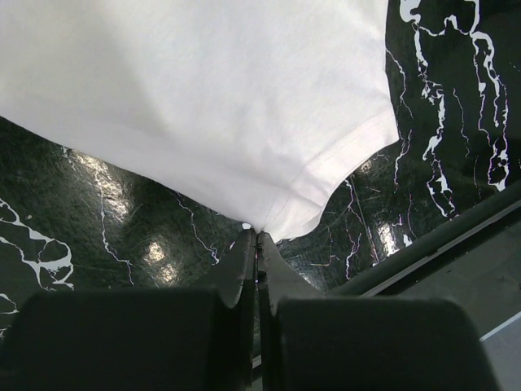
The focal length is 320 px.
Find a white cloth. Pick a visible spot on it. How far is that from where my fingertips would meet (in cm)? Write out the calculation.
Where the fingertips would meet: pixel (257, 239), depth ≈ 14.9 cm
White cloth: pixel (245, 103), depth ≈ 19.5 cm
Ahead = object depth − fingertip depth = 19.5 − 14.9 = 4.6 cm
Right of the fingertips ≈ -0.8 cm
Down from the fingertips ≈ -7.7 cm
Distance = √(ahead² + right² + down²) = √(4.6² + (-0.8)² + (-7.7)²) = 9.0 cm
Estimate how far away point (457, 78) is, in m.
0.239
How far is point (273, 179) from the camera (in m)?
0.213
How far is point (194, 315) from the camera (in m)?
0.033
